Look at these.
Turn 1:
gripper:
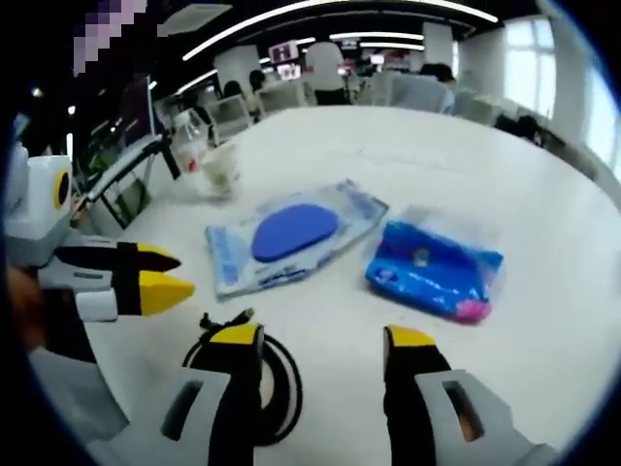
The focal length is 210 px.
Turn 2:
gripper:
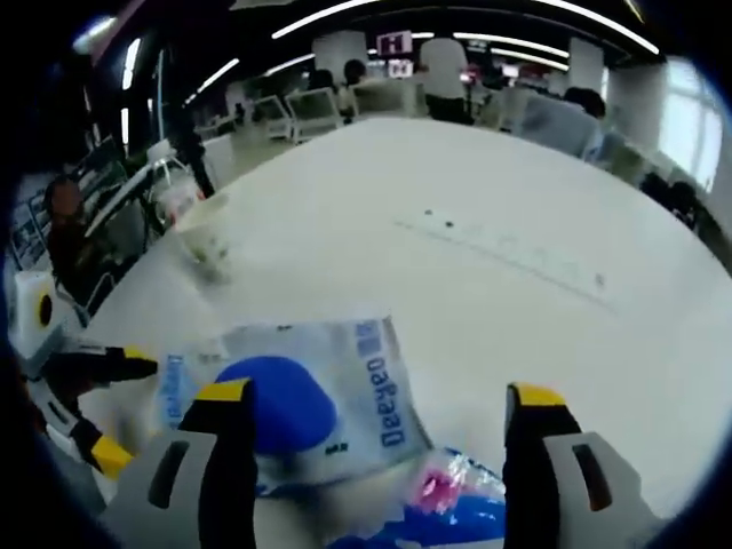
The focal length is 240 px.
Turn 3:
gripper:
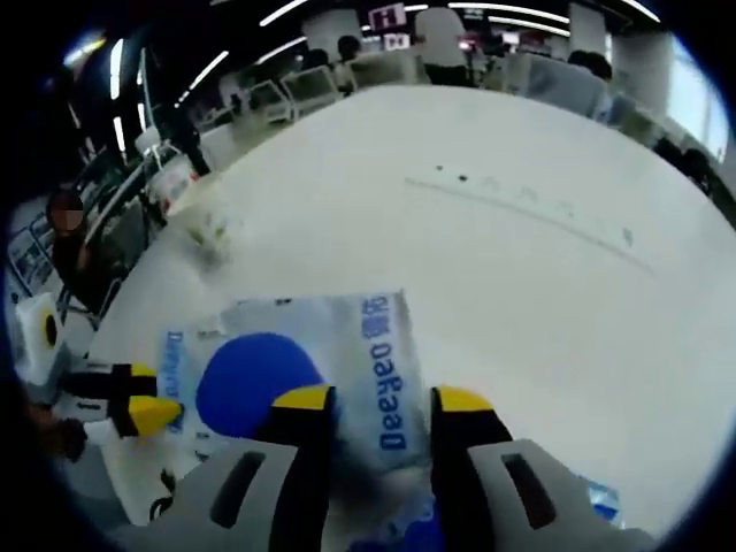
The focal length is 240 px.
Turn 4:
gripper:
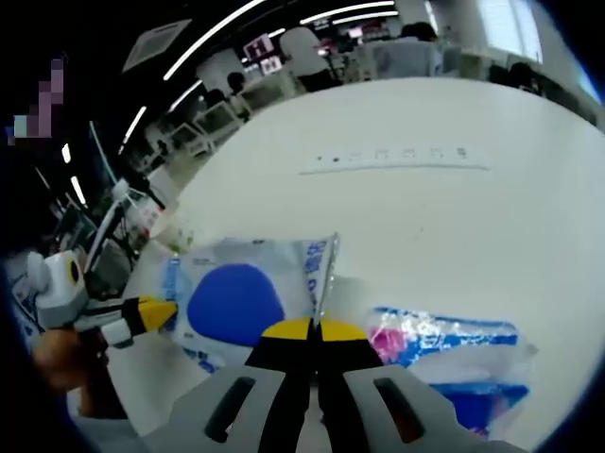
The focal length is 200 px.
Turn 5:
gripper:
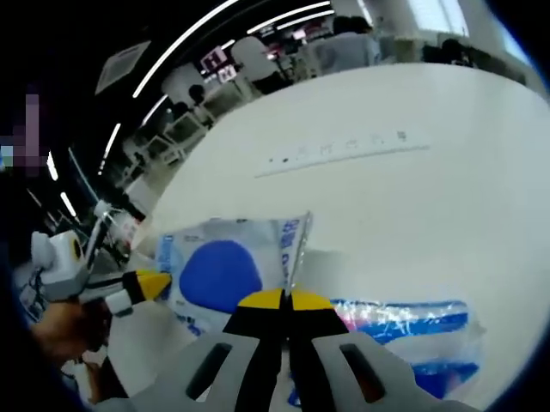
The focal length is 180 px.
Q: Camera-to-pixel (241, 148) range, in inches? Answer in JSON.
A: {"estimate_in": 16.9}
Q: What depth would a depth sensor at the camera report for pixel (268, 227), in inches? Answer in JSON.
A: {"estimate_in": 6.1}
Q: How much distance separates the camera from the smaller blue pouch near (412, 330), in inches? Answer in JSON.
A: {"estimate_in": 3.4}
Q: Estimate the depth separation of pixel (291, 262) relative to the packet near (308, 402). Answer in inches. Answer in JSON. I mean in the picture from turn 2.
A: {"estimate_in": 4.4}
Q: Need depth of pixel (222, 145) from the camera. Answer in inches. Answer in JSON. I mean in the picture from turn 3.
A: {"estimate_in": 55.9}
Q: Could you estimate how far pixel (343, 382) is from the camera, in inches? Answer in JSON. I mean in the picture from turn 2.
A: {"estimate_in": 5.8}
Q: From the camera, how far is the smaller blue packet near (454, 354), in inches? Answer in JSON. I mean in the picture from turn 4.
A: {"estimate_in": 3.9}
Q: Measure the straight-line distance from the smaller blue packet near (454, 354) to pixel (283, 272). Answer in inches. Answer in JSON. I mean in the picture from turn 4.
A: {"estimate_in": 6.0}
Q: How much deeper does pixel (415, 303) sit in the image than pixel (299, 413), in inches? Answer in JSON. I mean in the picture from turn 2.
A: {"estimate_in": 2.6}
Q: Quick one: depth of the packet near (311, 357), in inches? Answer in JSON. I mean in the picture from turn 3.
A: {"estimate_in": 5.5}
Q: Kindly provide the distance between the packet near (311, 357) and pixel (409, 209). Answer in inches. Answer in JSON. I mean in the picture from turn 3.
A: {"estimate_in": 6.0}
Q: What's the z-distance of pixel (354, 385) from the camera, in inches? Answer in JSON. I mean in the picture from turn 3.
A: {"estimate_in": 4.9}
